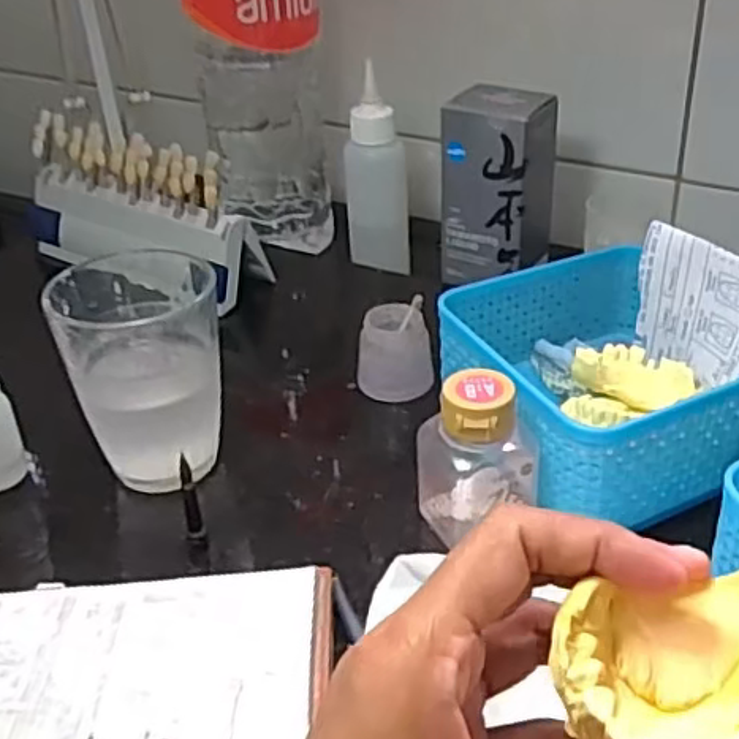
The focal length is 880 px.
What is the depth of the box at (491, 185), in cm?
55.4
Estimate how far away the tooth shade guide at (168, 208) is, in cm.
55.9
